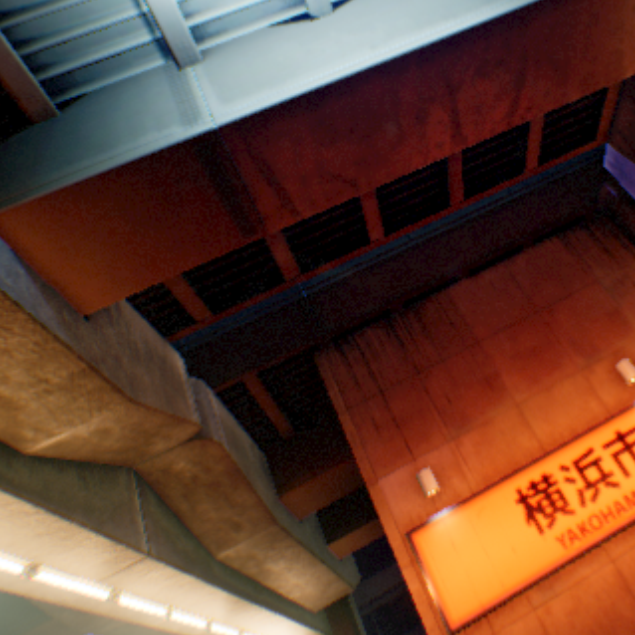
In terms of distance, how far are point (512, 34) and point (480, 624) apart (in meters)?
9.28

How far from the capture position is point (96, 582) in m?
12.1

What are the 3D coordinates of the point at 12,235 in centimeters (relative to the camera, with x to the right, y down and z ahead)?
(-325, -97, 751)

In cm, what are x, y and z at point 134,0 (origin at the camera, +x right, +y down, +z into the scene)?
(-212, -370, 727)

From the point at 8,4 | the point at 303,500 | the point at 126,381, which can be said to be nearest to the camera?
the point at 8,4

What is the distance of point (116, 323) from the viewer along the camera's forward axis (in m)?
9.97

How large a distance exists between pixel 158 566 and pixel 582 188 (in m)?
11.8

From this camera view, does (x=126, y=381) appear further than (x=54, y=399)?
Yes

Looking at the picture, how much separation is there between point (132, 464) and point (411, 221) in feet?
21.9

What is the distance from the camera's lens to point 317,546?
19270mm

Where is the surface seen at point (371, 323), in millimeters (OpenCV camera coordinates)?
(1345, 53, 15373)

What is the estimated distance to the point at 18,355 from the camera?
7841mm

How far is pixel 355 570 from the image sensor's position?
25344mm

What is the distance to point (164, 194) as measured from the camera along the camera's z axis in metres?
7.71

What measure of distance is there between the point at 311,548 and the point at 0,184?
13446mm

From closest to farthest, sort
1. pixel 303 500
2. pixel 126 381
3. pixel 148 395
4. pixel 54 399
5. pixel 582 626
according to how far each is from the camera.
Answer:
1. pixel 54 399
2. pixel 126 381
3. pixel 148 395
4. pixel 582 626
5. pixel 303 500

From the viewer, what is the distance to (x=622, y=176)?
1247cm

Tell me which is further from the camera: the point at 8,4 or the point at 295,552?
the point at 295,552

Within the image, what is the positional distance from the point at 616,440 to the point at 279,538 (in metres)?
8.21

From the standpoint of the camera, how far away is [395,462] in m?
12.8

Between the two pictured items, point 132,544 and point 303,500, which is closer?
point 132,544

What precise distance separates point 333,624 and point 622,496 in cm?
1598

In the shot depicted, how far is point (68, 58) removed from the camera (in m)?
7.64
